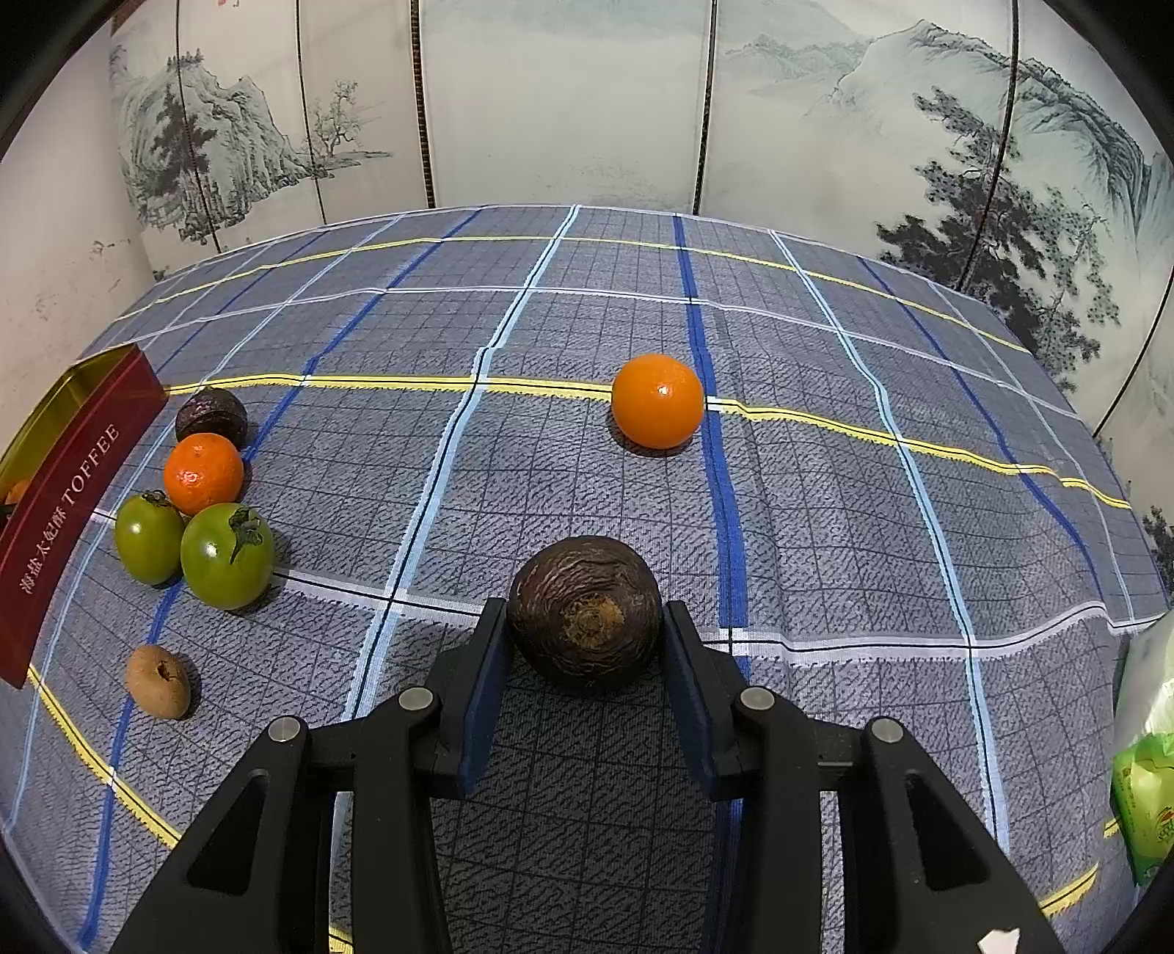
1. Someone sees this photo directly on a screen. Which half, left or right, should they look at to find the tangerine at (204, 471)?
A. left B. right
A
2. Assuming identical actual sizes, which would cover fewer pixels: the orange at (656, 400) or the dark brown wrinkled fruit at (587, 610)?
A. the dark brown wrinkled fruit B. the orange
B
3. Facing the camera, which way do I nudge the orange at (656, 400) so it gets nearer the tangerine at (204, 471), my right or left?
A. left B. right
B
